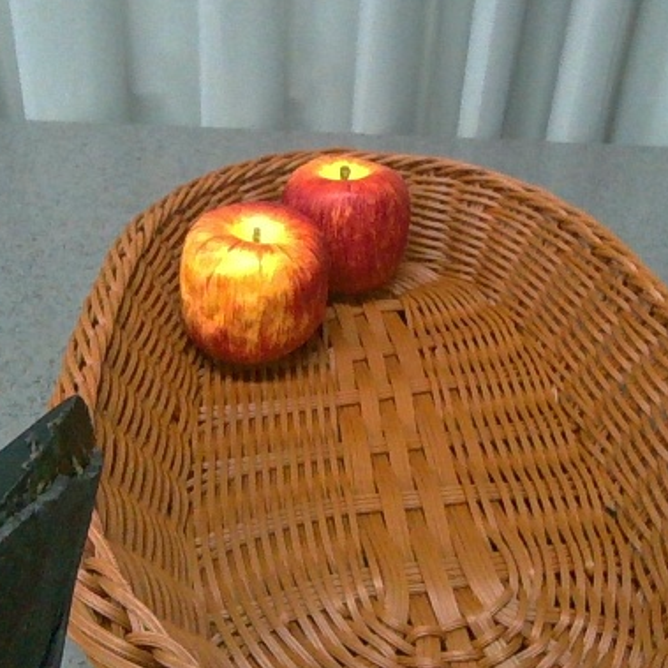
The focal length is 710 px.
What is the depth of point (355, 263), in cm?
34.9
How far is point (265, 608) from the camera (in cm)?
22.4
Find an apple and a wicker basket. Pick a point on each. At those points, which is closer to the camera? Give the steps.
Apple: at (353, 196), depth ≈ 34.1 cm
Wicker basket: at (436, 490), depth ≈ 26.8 cm
Comparison: 26.8 < 34.1
Closer to the camera: wicker basket
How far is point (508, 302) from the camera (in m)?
0.37
